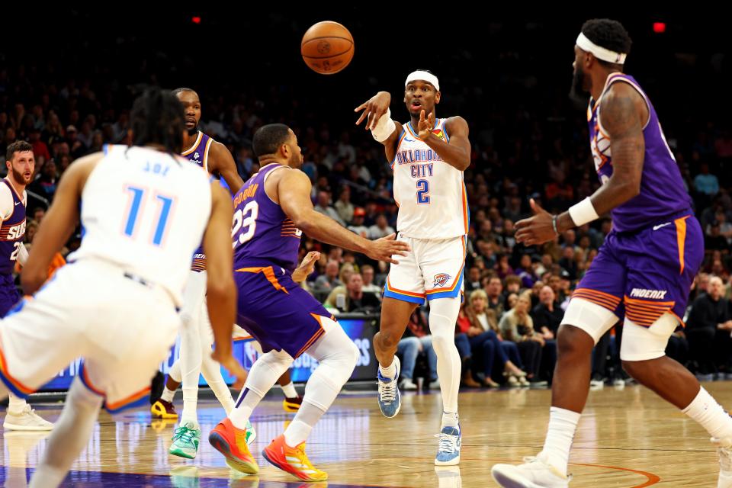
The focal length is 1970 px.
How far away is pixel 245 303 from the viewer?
37.0 feet

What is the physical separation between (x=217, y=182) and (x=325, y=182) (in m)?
26.1

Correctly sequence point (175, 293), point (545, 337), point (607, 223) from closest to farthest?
point (175, 293) < point (545, 337) < point (607, 223)

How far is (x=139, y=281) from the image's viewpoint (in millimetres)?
6920

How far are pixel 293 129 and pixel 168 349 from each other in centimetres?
3400

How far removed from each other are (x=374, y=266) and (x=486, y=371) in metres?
3.71

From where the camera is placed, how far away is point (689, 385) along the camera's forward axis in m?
9.40

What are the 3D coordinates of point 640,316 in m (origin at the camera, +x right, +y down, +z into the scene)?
(1.29, 0.34, 9.28)

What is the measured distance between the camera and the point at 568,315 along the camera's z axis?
9488 millimetres

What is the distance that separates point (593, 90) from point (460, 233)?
14.1 feet

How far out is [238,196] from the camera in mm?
12110

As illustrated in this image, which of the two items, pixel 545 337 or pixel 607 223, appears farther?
pixel 607 223

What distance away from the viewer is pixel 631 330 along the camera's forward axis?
30.7ft

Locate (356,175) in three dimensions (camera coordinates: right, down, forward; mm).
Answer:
(-187, -1336, 38602)

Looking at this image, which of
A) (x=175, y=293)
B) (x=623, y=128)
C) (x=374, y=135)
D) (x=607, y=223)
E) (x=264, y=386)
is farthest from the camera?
(x=607, y=223)

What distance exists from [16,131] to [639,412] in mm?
12884

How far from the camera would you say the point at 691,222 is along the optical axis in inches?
377

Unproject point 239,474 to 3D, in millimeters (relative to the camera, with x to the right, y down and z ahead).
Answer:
(-726, 1320, 11280)

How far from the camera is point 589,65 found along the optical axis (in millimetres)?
9736

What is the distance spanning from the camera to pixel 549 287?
1202 inches

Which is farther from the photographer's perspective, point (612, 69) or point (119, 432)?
point (119, 432)

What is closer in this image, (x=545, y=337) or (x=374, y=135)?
(x=374, y=135)

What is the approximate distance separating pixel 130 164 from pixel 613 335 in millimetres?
25257
